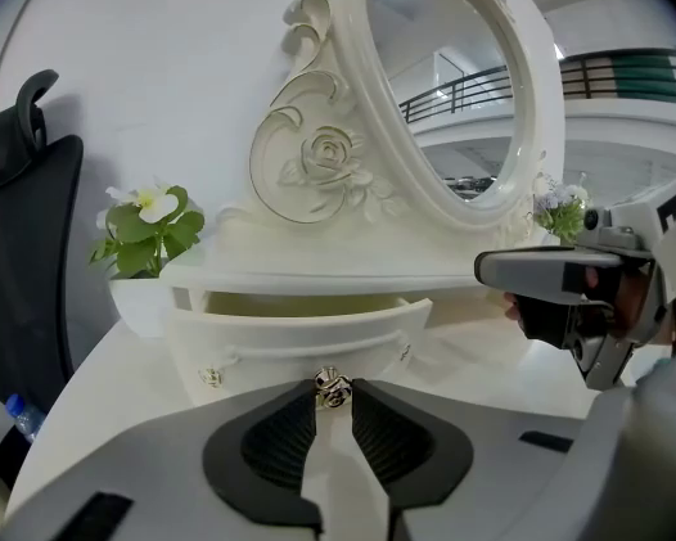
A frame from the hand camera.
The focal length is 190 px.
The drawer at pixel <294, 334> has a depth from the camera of 9.7 centimetres.
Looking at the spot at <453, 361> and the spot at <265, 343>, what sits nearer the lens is the spot at <265, 343>.
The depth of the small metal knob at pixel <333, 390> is 9.8 centimetres.
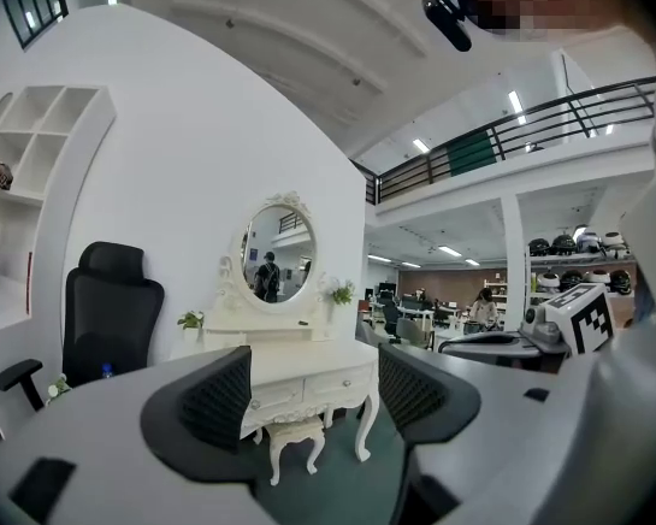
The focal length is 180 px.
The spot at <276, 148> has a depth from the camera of 104.6 centimetres.
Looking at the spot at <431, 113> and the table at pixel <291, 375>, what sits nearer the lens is the table at pixel <291, 375>.
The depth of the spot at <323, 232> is 118.3 centimetres.
